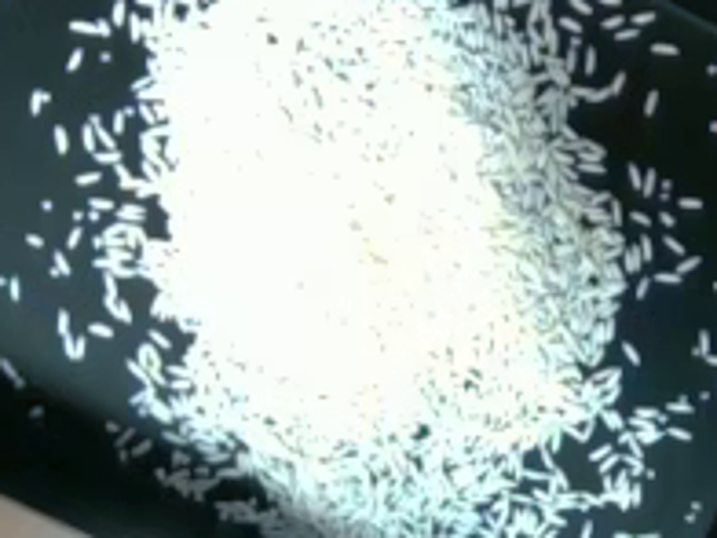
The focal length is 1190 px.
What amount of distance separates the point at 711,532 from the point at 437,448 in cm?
7.4

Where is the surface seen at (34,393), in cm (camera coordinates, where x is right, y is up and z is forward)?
(-7.9, -3.2, 30.9)

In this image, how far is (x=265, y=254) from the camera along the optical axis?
0.306m

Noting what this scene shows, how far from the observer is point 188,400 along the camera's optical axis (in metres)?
0.305

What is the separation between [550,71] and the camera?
30.3cm

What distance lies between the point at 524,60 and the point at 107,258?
0.377 ft

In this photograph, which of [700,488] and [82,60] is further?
[82,60]

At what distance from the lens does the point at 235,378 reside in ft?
0.999

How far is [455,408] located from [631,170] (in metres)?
0.075

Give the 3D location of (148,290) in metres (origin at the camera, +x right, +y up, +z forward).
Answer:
(-0.051, -0.006, 0.308)

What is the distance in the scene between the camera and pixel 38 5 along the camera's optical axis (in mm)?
316

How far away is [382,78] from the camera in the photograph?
12.08 inches

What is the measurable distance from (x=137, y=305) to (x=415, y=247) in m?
0.070

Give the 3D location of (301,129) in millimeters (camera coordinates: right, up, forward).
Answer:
(-13, 34, 308)

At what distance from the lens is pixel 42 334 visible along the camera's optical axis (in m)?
0.310

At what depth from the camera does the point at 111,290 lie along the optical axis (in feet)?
1.014

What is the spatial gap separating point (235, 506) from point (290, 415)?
0.027m

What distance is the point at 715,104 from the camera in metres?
0.300

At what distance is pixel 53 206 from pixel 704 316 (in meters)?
0.165
